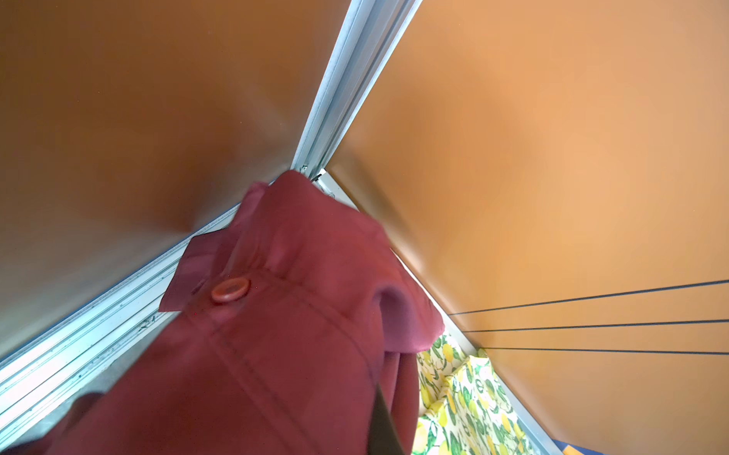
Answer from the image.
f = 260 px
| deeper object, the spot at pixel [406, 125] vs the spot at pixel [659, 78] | the spot at pixel [406, 125] |
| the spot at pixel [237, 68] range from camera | 17.7 centimeters |
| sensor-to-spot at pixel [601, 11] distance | 16.9 centimeters |
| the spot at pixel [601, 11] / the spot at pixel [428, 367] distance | 35.1 centimeters |
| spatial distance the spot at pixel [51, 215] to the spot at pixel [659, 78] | 39.0 centimeters |
